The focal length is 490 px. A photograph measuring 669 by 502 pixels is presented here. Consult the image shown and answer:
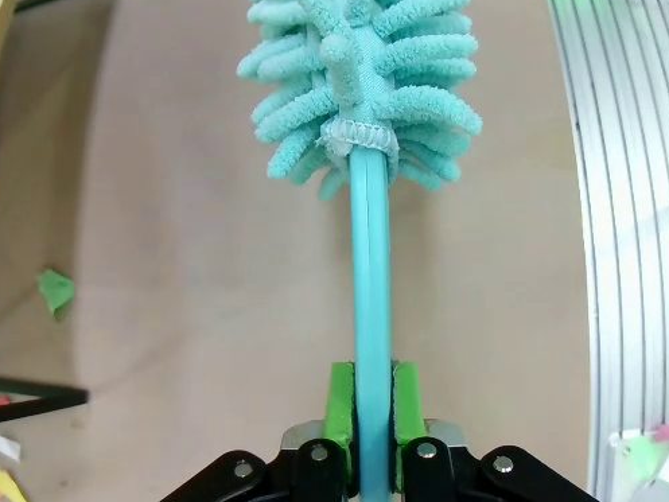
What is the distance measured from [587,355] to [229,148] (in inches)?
12.66

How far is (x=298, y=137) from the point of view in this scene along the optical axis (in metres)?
0.14

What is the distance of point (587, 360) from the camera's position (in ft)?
1.09

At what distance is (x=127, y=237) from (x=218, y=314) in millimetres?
100

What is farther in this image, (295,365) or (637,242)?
(637,242)

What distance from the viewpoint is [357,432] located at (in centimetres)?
12.6

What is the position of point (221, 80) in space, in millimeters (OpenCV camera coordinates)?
(-95, -142, 385)

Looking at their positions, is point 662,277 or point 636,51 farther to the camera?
point 636,51

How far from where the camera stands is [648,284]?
1.559 feet

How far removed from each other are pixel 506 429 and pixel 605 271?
25.5 cm

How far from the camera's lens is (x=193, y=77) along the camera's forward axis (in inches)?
15.23

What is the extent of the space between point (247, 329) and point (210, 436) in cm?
8.8

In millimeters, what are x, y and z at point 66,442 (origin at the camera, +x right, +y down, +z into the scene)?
(-228, 160, 348)

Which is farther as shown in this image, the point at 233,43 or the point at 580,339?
the point at 233,43

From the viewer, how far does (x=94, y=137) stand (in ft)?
1.26

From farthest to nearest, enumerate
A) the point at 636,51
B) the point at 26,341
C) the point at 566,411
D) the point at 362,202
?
the point at 636,51 > the point at 26,341 > the point at 566,411 > the point at 362,202

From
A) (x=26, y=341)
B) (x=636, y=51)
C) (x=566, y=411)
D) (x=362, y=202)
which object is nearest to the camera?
(x=362, y=202)

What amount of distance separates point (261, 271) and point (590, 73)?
1.525ft

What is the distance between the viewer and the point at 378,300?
0.423ft

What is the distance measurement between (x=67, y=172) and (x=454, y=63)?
0.36 meters

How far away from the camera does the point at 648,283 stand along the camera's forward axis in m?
0.48

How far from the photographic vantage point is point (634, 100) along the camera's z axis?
1.673 feet

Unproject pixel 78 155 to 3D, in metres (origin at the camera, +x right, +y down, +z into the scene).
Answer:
(-0.225, -0.083, 0.384)
